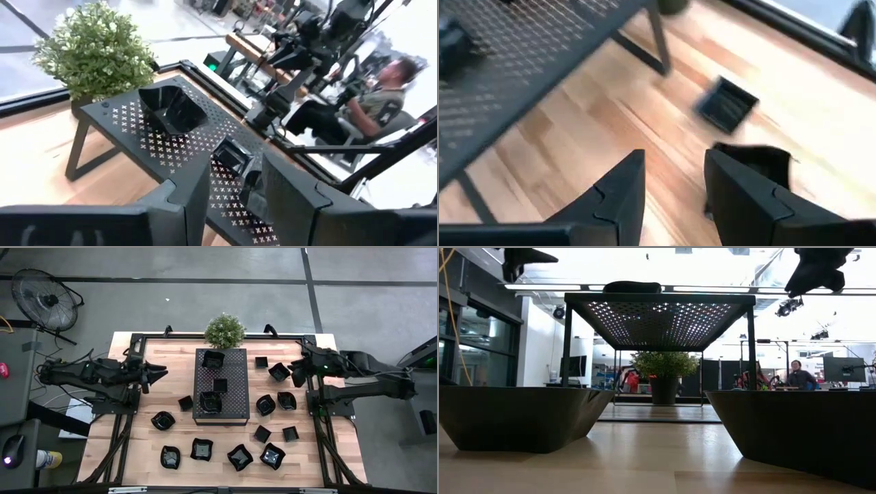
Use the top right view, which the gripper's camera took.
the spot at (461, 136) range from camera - 242 millimeters
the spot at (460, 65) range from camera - 276 millimeters
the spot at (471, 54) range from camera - 280 millimeters
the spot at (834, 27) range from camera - 1346 millimeters
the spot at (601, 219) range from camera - 59 millimeters
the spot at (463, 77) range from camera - 269 millimeters
